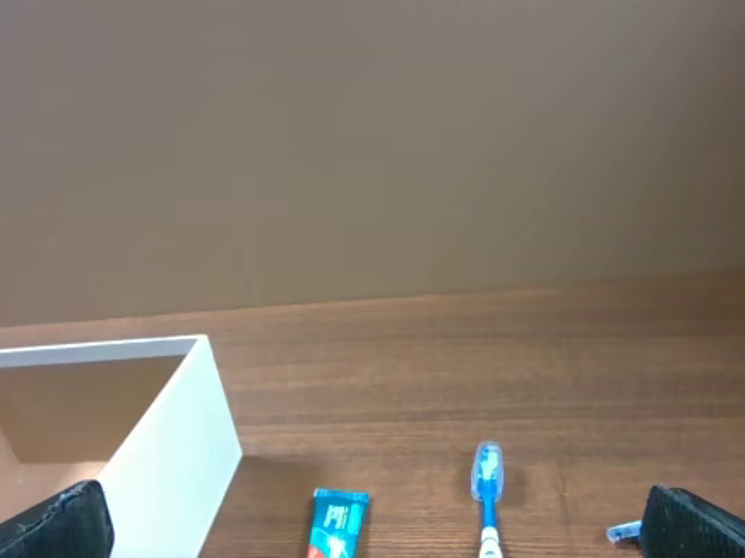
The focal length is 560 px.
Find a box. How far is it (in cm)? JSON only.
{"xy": [28, 420], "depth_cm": 39.9}
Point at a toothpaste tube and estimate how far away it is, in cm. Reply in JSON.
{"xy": [339, 505], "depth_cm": 33.6}
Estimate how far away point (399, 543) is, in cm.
32.0
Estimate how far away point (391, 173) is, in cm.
56.9
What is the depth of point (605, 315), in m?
0.534
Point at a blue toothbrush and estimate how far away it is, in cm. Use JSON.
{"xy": [488, 454], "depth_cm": 34.4}
